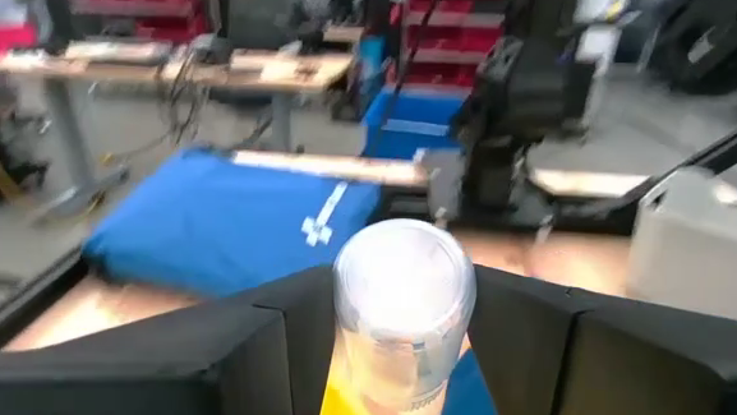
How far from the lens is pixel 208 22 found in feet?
12.231

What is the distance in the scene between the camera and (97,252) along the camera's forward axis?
0.321 metres

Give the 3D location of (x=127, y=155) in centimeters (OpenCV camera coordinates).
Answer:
(-160.0, -34.6, 270.6)

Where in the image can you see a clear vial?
[401, 299]

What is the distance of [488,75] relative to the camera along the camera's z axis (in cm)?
37.6

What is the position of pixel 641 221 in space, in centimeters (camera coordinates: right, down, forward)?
(21.8, 1.1, 33.0)

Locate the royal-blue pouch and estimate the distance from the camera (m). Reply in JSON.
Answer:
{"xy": [245, 217], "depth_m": 0.321}

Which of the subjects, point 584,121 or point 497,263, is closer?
point 497,263

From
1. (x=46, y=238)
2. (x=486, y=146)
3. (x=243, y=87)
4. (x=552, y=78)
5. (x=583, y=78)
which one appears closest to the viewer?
(x=552, y=78)

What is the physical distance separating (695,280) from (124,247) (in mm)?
435

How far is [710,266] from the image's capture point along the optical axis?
298 millimetres

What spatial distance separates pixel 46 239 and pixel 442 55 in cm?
317.7

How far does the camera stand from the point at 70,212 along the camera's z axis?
2.103 meters

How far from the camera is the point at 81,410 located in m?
0.035

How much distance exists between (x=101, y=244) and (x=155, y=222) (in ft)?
0.149

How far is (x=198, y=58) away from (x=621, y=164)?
266.5cm

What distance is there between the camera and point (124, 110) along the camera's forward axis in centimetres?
357.5

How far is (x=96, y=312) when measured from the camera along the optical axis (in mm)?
309

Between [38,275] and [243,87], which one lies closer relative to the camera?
[38,275]
